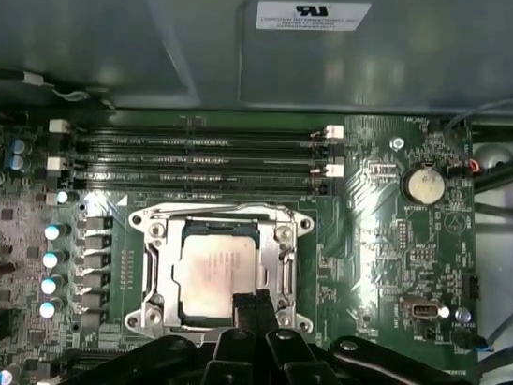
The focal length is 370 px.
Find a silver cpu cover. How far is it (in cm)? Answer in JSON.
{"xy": [197, 263], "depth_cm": 19.9}
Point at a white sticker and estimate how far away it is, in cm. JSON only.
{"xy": [275, 15], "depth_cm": 10.3}
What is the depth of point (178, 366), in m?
0.101
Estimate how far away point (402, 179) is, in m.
0.209
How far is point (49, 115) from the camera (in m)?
0.214
